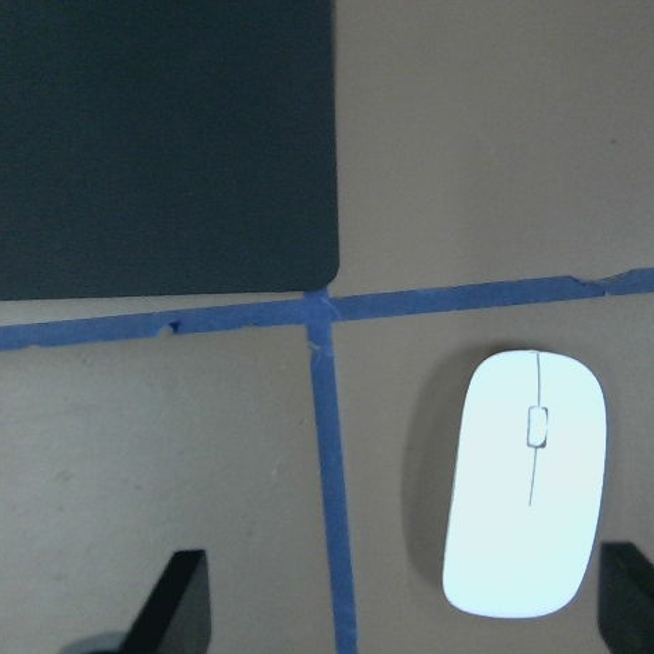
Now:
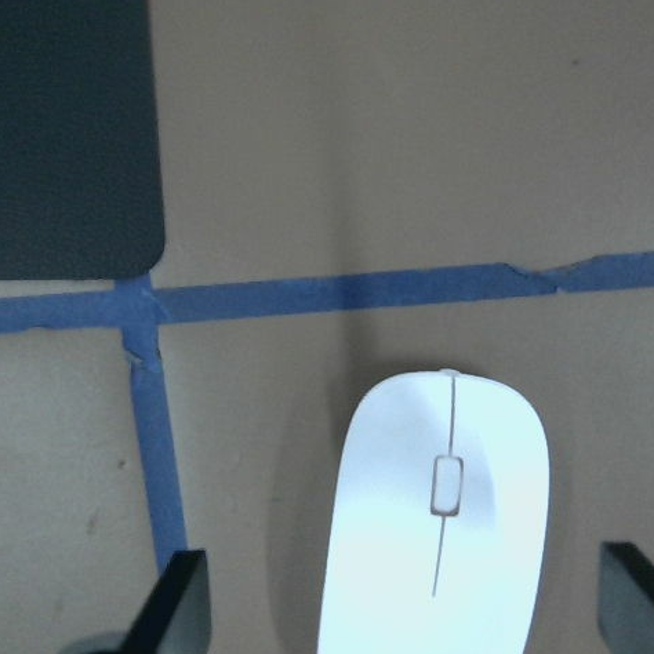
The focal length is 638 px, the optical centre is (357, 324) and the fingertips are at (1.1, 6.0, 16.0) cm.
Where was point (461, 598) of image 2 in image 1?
[548, 506]
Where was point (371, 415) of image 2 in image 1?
[482, 381]
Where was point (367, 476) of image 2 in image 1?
[481, 423]
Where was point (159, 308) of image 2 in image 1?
[333, 311]
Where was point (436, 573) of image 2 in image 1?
[531, 489]
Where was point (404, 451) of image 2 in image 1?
[506, 404]
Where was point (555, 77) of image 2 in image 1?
[600, 151]
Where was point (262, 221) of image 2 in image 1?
[405, 250]
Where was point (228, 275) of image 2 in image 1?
[380, 287]
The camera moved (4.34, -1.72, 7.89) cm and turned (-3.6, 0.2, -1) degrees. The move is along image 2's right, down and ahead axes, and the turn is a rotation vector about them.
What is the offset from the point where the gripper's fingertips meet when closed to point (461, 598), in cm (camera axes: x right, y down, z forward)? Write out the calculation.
Match in image 1: (548, 506)
Lens distortion: small
Corrected for the turn = (548, 506) rotated by (3.6, -0.2, 1) degrees = (540, 466)
Parallax in y = 466 - 598 = -132 px
Pixels from centre = 466 - 324 = 142 px
Depth = (focal length * move down - pixels from centre * move ahead) / parallax = (638 * (-1.72) - 142 * 7.89) / (-132) = (-1097.36 - 1120.38) / (-132) = -2217.74 / (-132) = 16.8 cm
Right of the camera = (x - centre x) * depth / focal length = (461 - 357) * 16.8 / 638 = 2.7 cm
Down from the camera = (y - centre y) * depth / focal length = (598 - 324) * 16.8 / 638 = 7.2 cm
Offset = (right, down, depth) - fingertips = (2.7, 7.2, 16.8) - (1.1, 6.0, 16.0) = (1.6, 1.2, 0.8) cm
Is that point where the fingertips would close? maybe
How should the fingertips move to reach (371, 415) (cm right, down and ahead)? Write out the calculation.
Match in image 1: (482, 381)
Lens distortion: small
Corrected for the turn = (482, 381) rotated by (3.6, -0.2, 1) degrees = (479, 343)
Parallax in x = 479 - 371 = 108 px
Pixels from centre = 479 - 357 = 122 px
Depth = (focal length * move right - pixels from centre * move ahead) / parallax = (638 * 4.34 - 122 * 7.89) / 108 = (2768.92 - 962.58) / 108 = 1806.34 / 108 = 16.7 cm
Right of the camera = (x - centre x) * depth / focal length = (371 - 357) * 16.7 / 638 = 0.4 cm
Down from the camera = (y - centre y) * depth / focal length = (415 - 324) * 16.7 / 638 = 2.4 cm
Offset = (right, down, depth) - fingertips = (0.4, 2.4, 16.7) - (1.1, 6.0, 16.0) = (-0.7, -3.6, 0.7) cm
Is that point where the fingertips would close? no
